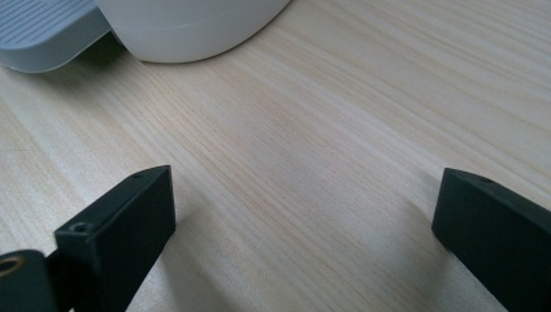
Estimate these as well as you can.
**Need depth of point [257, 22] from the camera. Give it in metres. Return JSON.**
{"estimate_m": 0.135}

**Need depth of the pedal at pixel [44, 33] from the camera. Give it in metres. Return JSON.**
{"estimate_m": 0.099}

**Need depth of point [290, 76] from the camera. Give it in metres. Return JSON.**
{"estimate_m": 0.131}

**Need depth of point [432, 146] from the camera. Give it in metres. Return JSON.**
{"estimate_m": 0.115}

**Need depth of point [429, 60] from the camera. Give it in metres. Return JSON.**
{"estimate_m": 0.136}

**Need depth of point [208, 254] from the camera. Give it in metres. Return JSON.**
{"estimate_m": 0.096}

